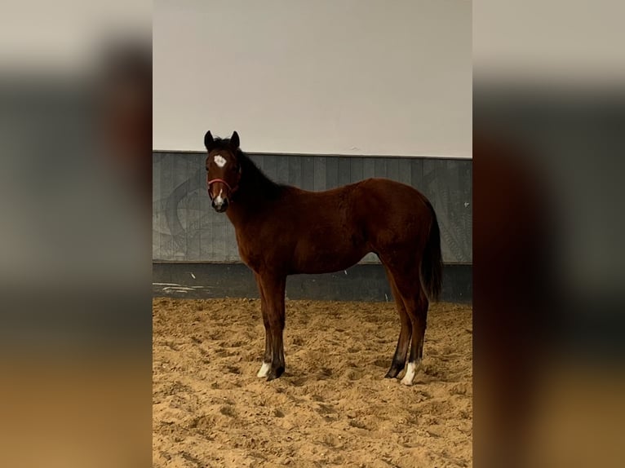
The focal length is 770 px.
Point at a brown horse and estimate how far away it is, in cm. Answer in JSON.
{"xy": [329, 241], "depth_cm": 490.2}
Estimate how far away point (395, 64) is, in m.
6.600
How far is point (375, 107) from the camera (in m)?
6.635
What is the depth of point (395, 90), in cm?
663.8
